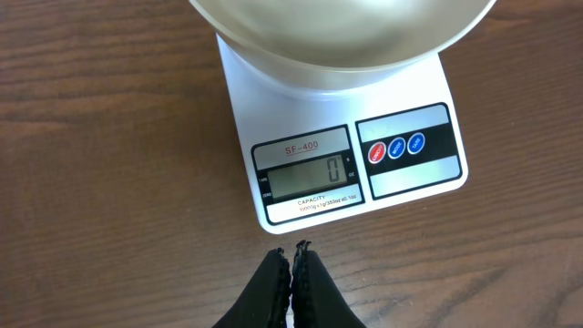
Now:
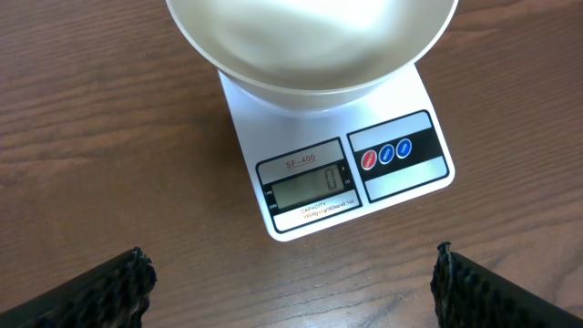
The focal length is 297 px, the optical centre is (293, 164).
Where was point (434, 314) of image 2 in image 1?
[429, 322]
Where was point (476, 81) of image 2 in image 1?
[500, 76]
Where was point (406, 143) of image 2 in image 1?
[419, 138]
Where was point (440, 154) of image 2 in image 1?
[454, 153]
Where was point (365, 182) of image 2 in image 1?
[371, 177]
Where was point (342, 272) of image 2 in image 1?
[335, 271]
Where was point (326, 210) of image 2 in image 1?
[325, 204]
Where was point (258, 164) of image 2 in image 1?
[254, 147]
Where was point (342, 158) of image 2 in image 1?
[348, 148]
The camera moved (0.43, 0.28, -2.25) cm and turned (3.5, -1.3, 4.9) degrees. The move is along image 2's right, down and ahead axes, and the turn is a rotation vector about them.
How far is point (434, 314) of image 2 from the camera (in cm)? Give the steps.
Same point in image 1: (429, 322)
Lens distortion: small
Corrected for the turn = (429, 322) rotated by (-3.5, 1.3, -4.9) degrees = (457, 335)
Disparity in x = 457 - 434 = 23 px
Pixels from centre = 457 - 293 = 164 px
Depth = (focal length · move right - pixels from centre · move ahead) / disparity = (297 · 0.43 - 164 · (-2.25)) / 23 = (127.71 - (-369)) / 23 = 496.71 / 23 = 21.6 cm
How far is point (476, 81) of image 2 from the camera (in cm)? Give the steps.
Same point in image 1: (500, 76)
Lens distortion: small
Corrected for the turn = (500, 76) rotated by (-3.5, 1.3, -4.9) degrees = (499, 77)
Disparity in x = 499 - 476 = 23 px
Pixels from centre = 499 - 293 = 206 px
Depth = (focal length · move right - pixels from centre · move ahead) / disparity = (297 · 0.43 - 206 · (-2.25)) / 23 = (127.71 - (-463.5)) / 23 = 591.21 / 23 = 25.7 cm
